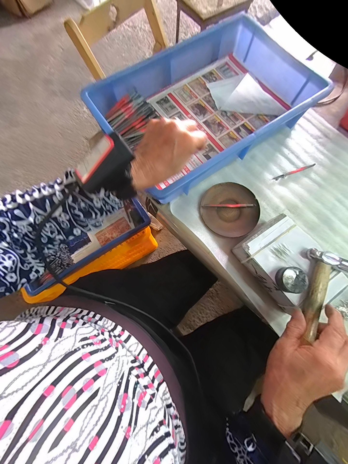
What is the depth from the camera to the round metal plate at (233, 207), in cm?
36.6
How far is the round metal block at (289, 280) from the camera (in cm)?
27.3
